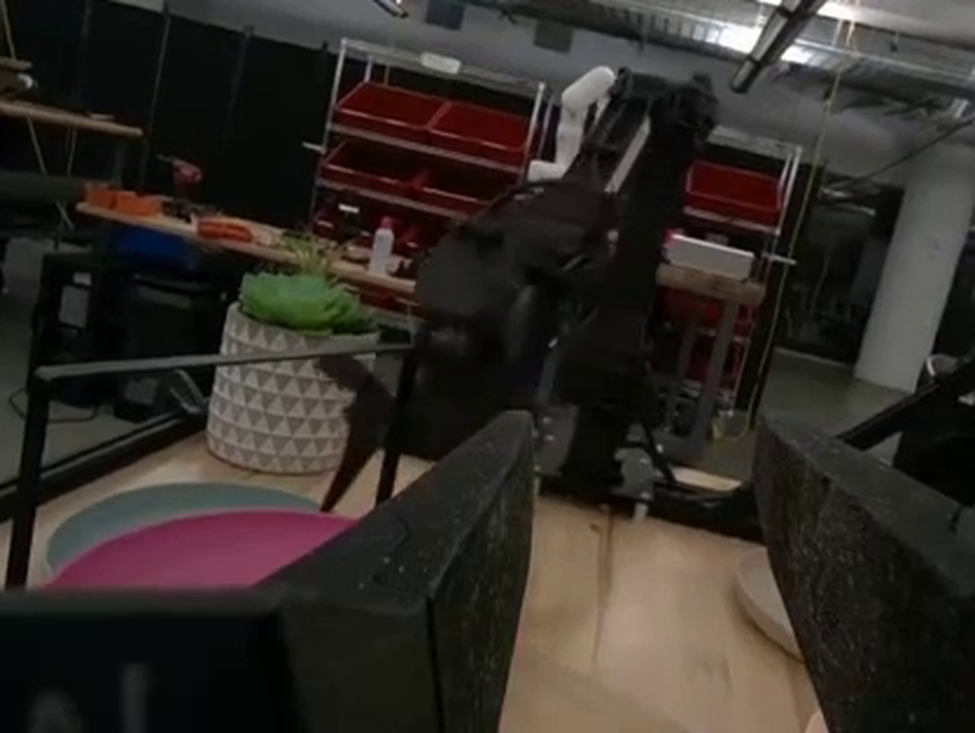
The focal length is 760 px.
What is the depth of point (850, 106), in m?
4.626
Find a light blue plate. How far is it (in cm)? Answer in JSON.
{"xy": [157, 503], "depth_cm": 51.4}
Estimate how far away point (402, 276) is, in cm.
297.4
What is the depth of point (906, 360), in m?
4.666
